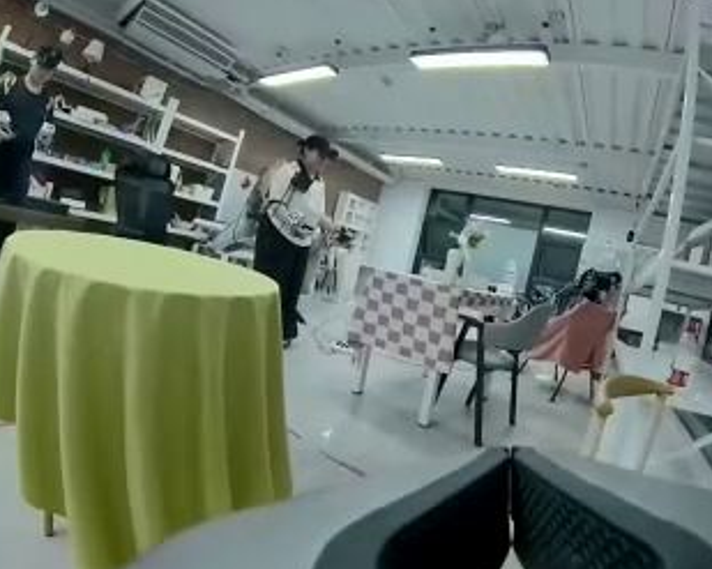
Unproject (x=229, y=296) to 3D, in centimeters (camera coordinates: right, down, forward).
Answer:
(-22.7, 2.0, 65.8)

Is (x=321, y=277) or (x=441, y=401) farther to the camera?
(x=321, y=277)

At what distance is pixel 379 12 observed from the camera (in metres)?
2.678

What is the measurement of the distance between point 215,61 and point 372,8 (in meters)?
2.193

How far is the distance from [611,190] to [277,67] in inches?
183.47

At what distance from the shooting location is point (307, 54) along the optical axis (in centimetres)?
379.1

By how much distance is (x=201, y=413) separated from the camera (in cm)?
61.8

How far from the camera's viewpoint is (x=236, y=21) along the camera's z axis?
343.5cm

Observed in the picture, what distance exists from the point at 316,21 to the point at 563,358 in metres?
3.849

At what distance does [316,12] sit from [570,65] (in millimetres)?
2361

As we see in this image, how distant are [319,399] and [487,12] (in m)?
2.976

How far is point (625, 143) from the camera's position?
303.2 cm

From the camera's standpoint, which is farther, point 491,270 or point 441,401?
point 491,270

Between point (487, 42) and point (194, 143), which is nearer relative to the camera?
point (487, 42)

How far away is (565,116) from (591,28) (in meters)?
1.448

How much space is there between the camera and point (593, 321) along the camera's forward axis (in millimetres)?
2239

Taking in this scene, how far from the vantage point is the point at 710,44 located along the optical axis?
0.611m

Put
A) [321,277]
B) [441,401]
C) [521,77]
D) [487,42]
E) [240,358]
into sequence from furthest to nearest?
[321,277]
[521,77]
[487,42]
[441,401]
[240,358]

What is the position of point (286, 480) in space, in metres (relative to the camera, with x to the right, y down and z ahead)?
(-0.201, 0.486, 0.867)

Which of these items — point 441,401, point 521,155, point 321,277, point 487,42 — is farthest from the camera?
point 321,277

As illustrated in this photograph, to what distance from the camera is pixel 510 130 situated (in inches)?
155.40

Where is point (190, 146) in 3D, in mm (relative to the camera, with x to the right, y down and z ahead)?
(-2196, -1694, 4493)

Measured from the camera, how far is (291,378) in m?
2.226
